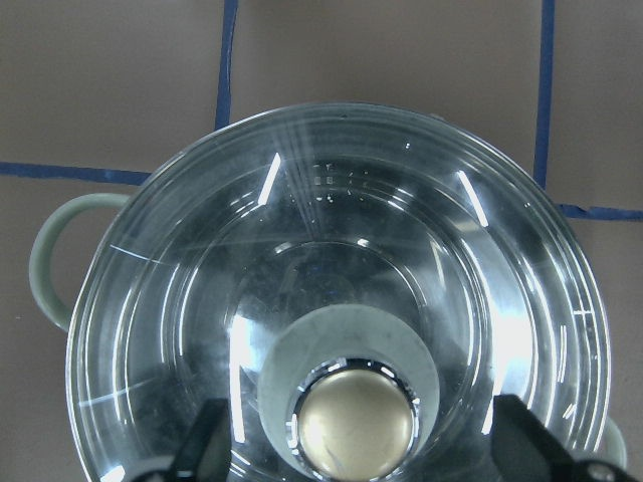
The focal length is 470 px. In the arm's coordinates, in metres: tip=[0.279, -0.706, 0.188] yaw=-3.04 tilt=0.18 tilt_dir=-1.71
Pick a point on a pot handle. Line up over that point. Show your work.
Pot handle: at (45, 296)
Spot straight below the gripper: (357, 409)
Offset right in the picture ~ -0.139 m
Offset up in the picture ~ 0.038 m
Picture right, in the arm's axes = (cos(yaw), sin(yaw)) = (cos(-3.04), sin(-3.04)) = (-0.995, -0.101)
Picture up, in the arm's axes = (-sin(yaw), cos(yaw)) = (0.101, -0.995)
Move = offset right * picture right + offset up * picture up = -0.139 * (-0.995, -0.101) + 0.038 * (0.101, -0.995) = (0.142, -0.024) m
Target = tip + move = (0.279, -0.706) + (0.142, -0.024) = (0.421, -0.730) m
Distance to move = sqrt(0.142**2 + (-0.024)**2) = 0.144 m
Lined up to begin with (within 0.02 m)? 0.144 >= 0.02, so no
